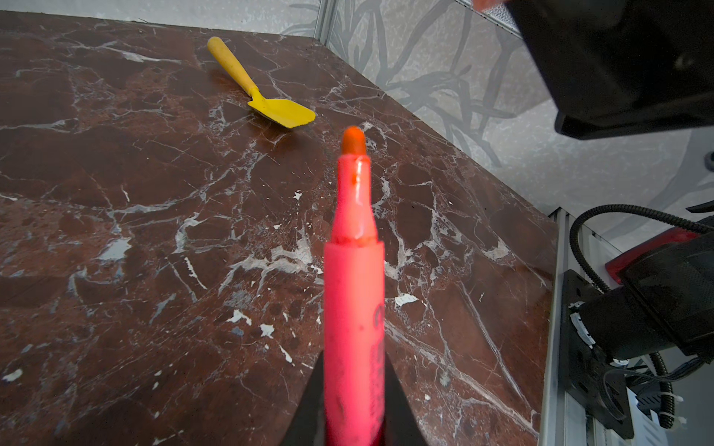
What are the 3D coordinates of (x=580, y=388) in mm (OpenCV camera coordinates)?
(224, 155, 249)

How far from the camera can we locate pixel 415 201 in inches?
14.29

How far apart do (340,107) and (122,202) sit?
353 mm

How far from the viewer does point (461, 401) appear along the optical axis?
20.9 centimetres

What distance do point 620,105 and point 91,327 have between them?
26.9cm

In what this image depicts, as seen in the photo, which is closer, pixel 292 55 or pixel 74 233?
pixel 74 233

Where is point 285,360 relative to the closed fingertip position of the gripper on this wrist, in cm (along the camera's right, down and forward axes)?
(-5.0, 4.3, 8.7)

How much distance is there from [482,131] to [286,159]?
0.477 meters

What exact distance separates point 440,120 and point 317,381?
655 millimetres

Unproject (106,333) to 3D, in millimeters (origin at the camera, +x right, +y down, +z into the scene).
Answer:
(-155, 65, 155)

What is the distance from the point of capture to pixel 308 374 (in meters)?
0.181

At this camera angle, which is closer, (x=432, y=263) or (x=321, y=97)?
(x=432, y=263)

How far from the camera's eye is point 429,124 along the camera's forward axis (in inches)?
25.10

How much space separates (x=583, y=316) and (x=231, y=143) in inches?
18.17

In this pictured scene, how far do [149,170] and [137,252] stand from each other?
0.088m

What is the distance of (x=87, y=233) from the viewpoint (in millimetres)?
185

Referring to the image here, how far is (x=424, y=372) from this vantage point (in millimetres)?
212

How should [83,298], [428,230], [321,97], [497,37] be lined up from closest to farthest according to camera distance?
[83,298], [428,230], [321,97], [497,37]

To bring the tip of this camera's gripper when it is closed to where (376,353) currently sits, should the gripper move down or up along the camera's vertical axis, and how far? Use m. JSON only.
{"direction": "up", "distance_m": 0.022}

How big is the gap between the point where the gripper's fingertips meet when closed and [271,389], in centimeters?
10.7

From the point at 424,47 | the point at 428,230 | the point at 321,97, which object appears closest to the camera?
the point at 428,230

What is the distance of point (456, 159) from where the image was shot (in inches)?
19.94

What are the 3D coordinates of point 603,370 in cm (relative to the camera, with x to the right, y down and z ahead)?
(26.5, 14.9, 26.8)

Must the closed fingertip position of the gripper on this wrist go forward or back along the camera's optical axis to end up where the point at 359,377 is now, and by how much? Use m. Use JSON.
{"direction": "back", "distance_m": 0.038}

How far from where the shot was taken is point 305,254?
24.2 centimetres

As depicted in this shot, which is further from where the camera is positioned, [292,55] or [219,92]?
[292,55]

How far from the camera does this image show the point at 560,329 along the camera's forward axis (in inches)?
12.05
